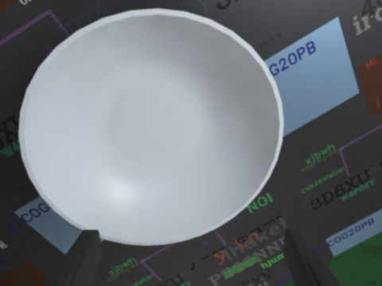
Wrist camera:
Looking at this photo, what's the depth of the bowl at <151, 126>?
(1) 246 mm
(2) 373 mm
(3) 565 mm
1
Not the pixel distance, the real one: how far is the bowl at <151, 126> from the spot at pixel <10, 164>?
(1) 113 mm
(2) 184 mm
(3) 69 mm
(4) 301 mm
1
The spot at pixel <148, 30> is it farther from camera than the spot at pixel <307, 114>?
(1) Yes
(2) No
2
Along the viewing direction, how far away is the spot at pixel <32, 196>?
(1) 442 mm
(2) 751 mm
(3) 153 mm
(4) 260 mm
4
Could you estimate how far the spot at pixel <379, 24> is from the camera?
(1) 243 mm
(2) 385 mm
1
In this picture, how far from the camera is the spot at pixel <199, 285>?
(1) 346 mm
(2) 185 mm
1
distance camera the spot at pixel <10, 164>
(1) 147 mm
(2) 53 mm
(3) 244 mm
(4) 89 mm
3
